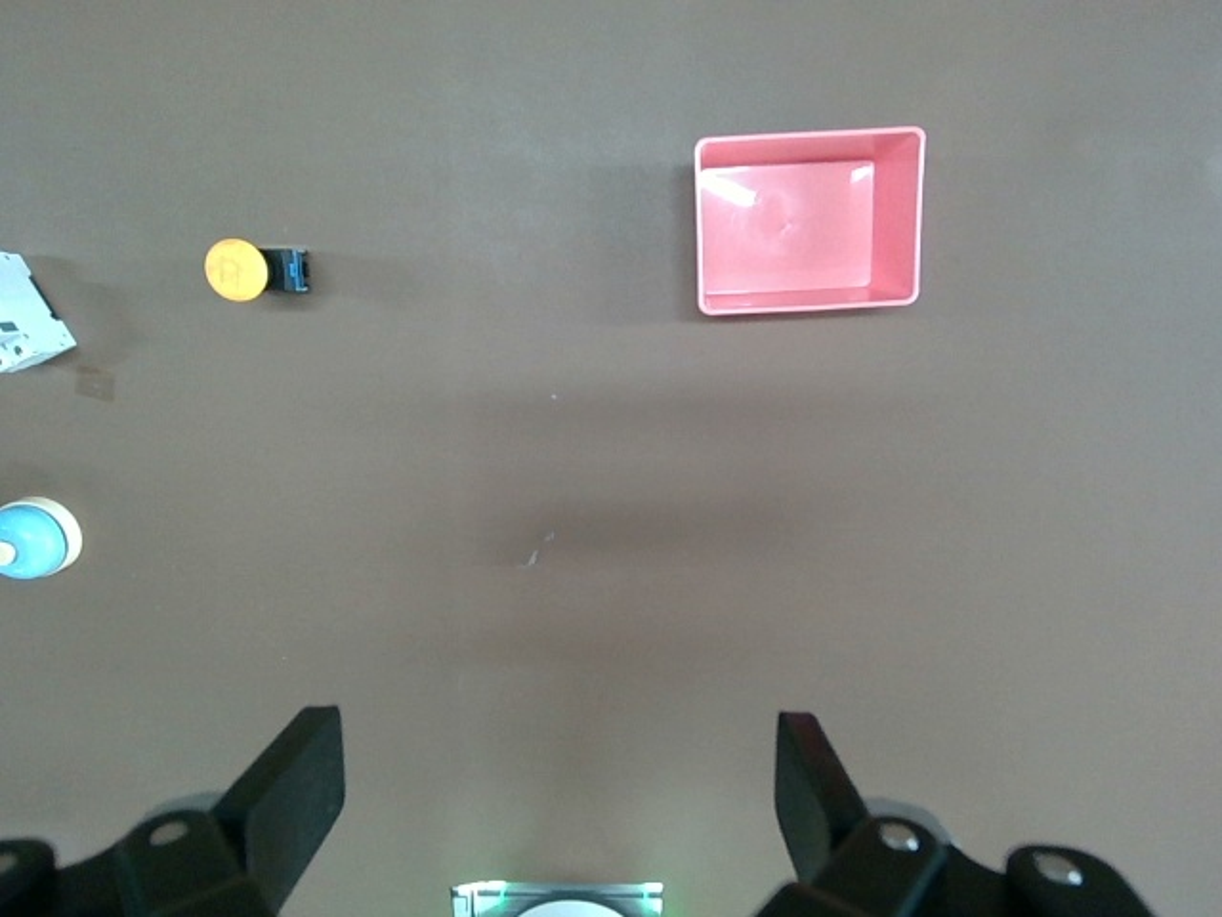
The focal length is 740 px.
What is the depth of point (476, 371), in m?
0.564
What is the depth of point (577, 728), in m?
0.643
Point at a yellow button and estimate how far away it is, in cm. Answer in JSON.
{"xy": [235, 266], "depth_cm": 46.8}
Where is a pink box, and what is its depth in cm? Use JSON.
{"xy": [808, 218], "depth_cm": 53.6}
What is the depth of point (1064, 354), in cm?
56.3
